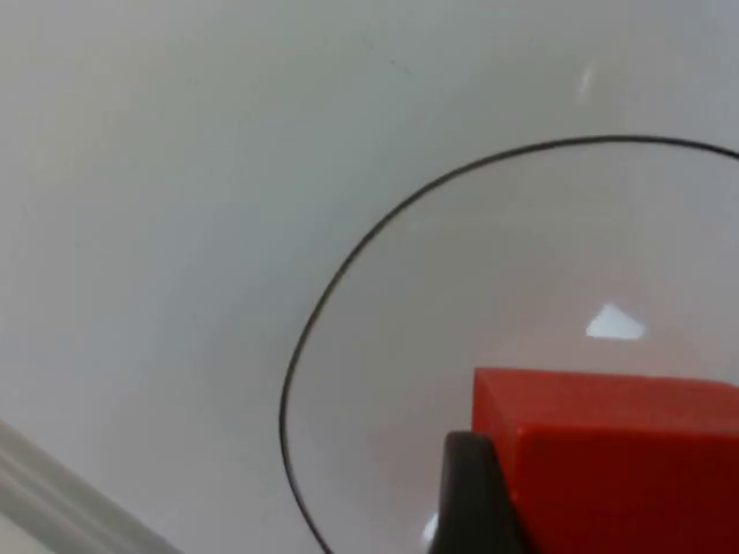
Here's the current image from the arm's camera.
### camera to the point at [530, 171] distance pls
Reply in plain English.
The point at [530, 171] has a depth from the camera of 14.4 cm.

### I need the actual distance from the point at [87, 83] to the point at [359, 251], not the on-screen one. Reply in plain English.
The direct distance between the point at [87, 83] and the point at [359, 251] works out to 6.9 cm.

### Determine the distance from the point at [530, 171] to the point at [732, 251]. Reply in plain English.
Between the point at [530, 171] and the point at [732, 251], the distance is 4.3 cm.

